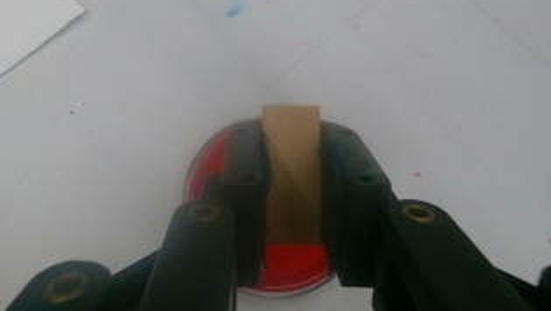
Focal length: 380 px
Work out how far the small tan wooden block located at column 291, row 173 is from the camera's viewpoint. 9.9 cm
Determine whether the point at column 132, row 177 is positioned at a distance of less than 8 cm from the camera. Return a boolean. false
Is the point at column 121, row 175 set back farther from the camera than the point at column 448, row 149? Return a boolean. false
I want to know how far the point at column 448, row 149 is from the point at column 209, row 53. 13.4 cm
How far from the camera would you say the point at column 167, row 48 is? 19.1 cm
